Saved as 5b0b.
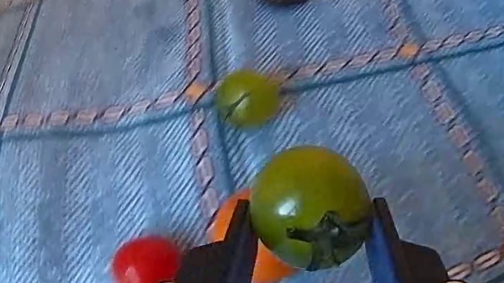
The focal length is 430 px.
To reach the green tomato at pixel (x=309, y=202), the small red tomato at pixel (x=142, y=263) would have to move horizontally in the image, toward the right.
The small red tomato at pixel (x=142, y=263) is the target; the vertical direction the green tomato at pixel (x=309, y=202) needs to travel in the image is down.
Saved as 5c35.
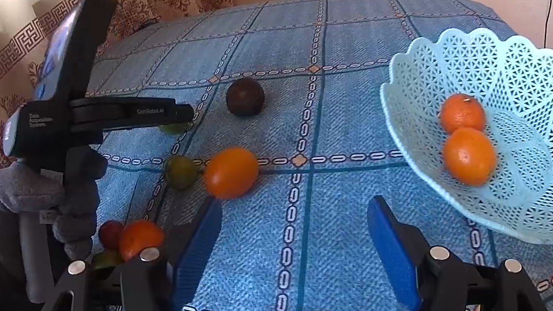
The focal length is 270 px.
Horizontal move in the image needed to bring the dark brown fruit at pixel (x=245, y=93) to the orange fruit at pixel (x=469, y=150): right.
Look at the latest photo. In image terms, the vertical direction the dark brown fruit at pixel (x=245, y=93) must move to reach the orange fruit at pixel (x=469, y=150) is down.
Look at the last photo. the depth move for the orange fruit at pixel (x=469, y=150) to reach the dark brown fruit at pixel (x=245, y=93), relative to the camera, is farther
